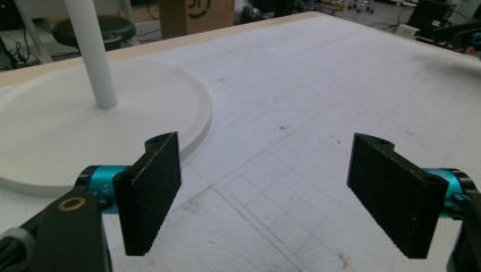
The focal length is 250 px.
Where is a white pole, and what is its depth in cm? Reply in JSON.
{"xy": [95, 73], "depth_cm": 22.2}
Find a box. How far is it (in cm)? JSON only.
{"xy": [190, 16], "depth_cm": 171.9}
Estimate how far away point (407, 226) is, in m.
0.07
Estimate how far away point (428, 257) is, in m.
0.17
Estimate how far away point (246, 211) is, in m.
0.18
